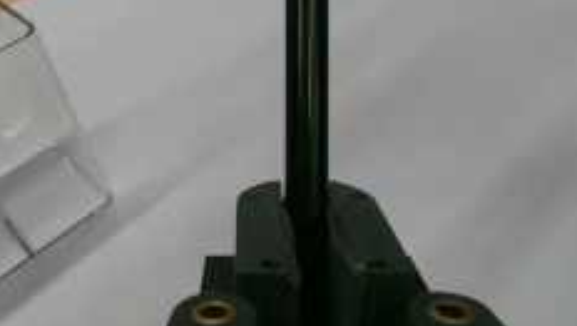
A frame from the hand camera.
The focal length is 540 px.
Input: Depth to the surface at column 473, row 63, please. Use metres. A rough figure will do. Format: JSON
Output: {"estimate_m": 0.28}
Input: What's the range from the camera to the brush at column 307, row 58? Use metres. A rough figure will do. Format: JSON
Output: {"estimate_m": 0.08}
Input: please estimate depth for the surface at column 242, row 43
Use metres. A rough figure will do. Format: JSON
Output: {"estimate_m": 0.31}
